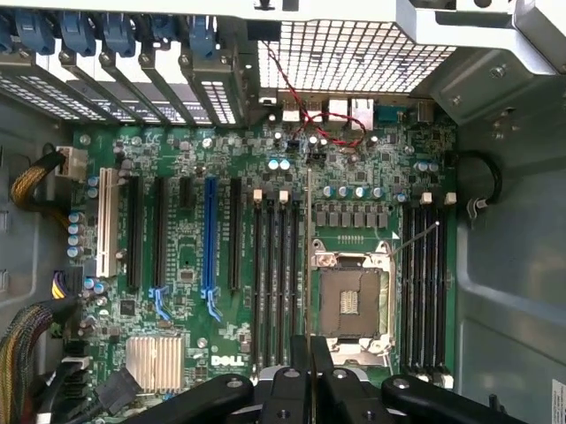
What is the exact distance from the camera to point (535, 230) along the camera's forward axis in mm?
208

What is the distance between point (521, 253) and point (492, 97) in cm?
10.1

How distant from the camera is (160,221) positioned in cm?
28.1

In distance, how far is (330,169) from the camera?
0.295 meters

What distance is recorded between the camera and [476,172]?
0.273 meters

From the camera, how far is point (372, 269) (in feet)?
0.958

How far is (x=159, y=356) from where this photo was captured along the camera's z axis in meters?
0.279

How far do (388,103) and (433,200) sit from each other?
0.283 feet

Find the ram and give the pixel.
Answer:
(309, 266)

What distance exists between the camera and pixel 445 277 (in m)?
0.291

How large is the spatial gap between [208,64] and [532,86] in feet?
0.545

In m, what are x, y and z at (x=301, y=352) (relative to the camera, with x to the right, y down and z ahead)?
(0.007, 0.051, 0.131)

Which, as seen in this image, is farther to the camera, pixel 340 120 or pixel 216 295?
pixel 216 295

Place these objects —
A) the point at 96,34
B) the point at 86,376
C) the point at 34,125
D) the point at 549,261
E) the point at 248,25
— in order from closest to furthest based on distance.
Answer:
the point at 248,25, the point at 96,34, the point at 549,261, the point at 34,125, the point at 86,376

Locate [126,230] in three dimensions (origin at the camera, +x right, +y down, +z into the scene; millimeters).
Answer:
(-128, 12, 286)

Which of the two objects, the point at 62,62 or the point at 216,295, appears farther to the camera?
the point at 216,295

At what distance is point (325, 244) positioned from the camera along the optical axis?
0.293 metres

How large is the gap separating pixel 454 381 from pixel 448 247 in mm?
112
